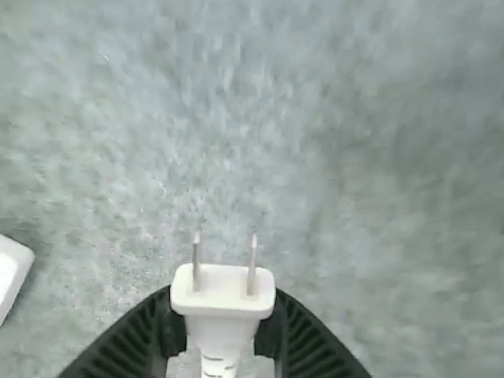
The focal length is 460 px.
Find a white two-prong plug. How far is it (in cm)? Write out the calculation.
Pixel: (223, 302)
Opposite edges: (173, 282), (257, 326)
Apparent span = √((257 − 173)² + (326 − 282)²) = 95 px
True span ≈ 2.5 cm
Distance from the camera = focal length × true span ÷ apparent span = 460 × 2.5 ÷ 95 = 12.1 cm
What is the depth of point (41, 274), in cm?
22.0
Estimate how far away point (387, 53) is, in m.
0.204
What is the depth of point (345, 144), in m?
0.213
